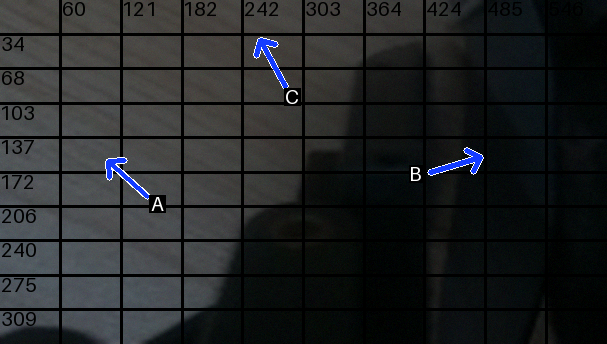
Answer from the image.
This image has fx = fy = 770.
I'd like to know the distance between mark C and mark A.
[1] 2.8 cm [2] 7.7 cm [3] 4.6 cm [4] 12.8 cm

[1]

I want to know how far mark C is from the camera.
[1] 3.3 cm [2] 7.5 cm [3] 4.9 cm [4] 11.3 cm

[4]

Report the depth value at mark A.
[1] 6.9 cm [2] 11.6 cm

[2]

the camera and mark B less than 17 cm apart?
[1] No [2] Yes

[2]

